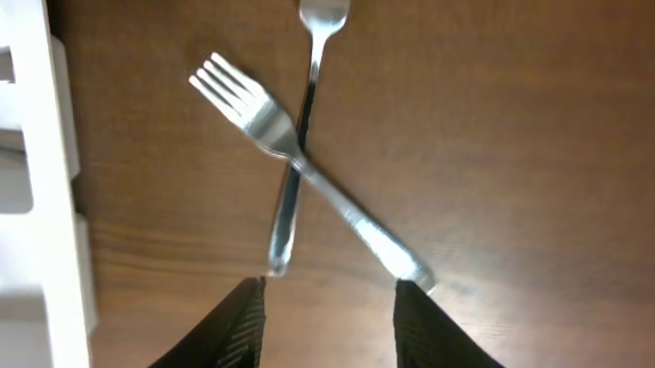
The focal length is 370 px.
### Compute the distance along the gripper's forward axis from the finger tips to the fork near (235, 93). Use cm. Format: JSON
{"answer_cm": 13.7}

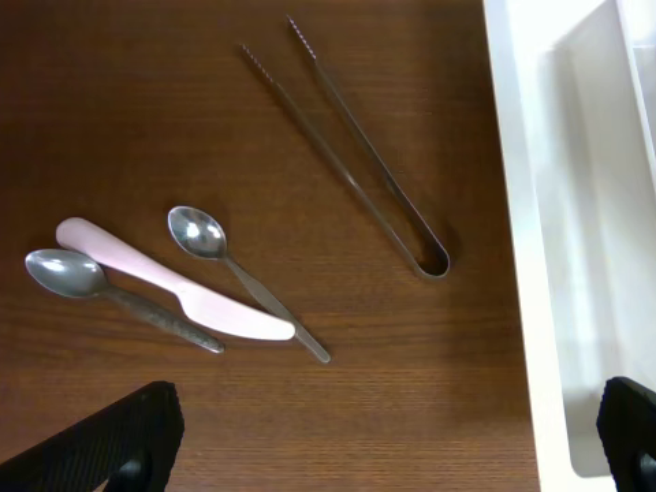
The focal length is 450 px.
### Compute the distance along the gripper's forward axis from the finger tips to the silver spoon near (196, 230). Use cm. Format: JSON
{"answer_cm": 18.7}

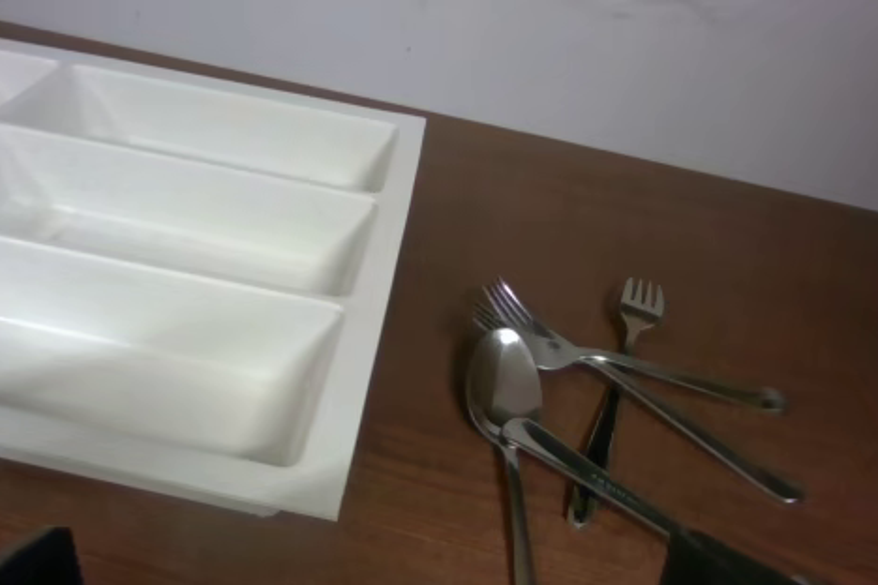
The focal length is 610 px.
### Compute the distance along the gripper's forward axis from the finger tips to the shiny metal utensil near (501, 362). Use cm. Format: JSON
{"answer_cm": 19.5}

